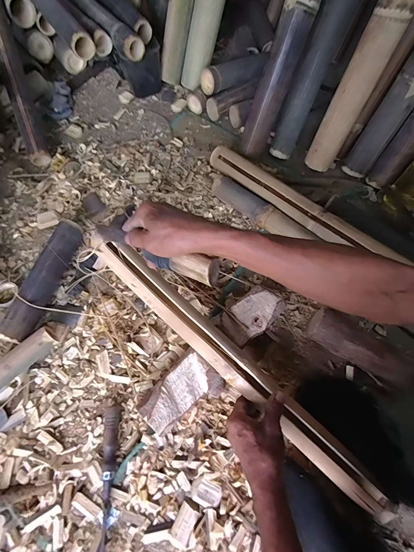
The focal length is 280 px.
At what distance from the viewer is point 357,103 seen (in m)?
0.592

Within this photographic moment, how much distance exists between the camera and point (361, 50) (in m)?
0.547

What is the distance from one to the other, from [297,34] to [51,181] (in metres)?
0.645

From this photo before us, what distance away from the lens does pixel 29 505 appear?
17.69 inches

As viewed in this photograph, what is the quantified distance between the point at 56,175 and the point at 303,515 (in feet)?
2.832

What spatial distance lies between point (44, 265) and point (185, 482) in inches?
18.83

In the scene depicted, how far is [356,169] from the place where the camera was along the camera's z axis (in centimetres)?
68.2

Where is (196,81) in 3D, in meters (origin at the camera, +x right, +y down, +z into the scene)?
(-0.030, -0.554, 0.797)

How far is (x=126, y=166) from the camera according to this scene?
73.8 centimetres

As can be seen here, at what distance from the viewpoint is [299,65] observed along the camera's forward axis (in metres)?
0.596

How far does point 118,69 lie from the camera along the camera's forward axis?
87.8 centimetres

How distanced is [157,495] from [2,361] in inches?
13.69

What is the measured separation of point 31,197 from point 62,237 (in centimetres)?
20.4

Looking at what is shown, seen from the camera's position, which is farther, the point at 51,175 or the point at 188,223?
the point at 51,175

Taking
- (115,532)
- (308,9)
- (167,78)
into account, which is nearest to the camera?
(115,532)

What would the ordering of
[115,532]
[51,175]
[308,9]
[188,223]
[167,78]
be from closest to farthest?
[188,223] → [115,532] → [308,9] → [51,175] → [167,78]

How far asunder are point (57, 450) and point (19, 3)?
1.072 m

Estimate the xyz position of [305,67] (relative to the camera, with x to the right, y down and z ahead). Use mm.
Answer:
(213, -450, 604)

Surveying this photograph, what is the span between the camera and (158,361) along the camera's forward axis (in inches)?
21.04

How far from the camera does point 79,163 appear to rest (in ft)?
2.403

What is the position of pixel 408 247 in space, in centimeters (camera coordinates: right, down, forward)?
(44.3, -6.3, 61.5)

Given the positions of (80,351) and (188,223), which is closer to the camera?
(188,223)

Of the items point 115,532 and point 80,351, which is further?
point 80,351
